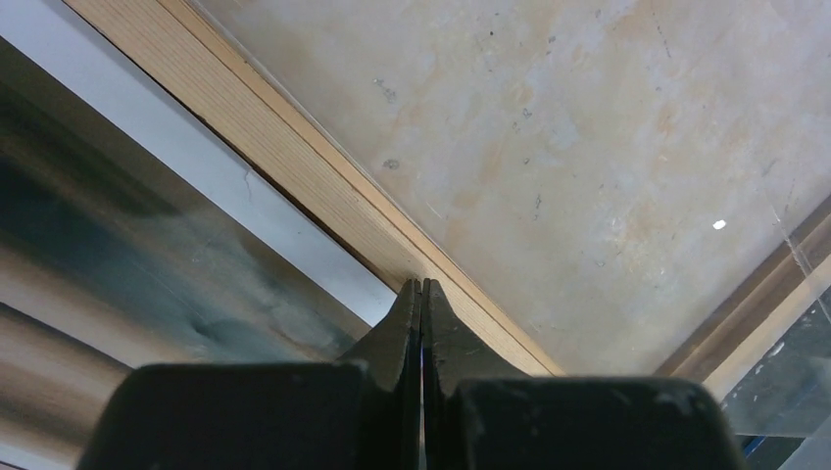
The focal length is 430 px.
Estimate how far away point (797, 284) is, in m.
0.268
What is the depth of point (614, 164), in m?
0.191
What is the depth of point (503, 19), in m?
0.153
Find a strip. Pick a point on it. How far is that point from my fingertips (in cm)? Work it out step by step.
Where the fingertips would meet: at (422, 290), depth ≈ 14.9 cm
Strip: at (197, 68), depth ≈ 12.6 cm
Ahead = object depth − fingertip depth = 12.6 − 14.9 = -2.3 cm
Right of the fingertips ≈ -6.8 cm
Down from the fingertips ≈ -6.9 cm
Total distance = √(ahead² + right² + down²) = √((-2.3)² + (-6.8)² + (-6.9)²) = 10.0 cm
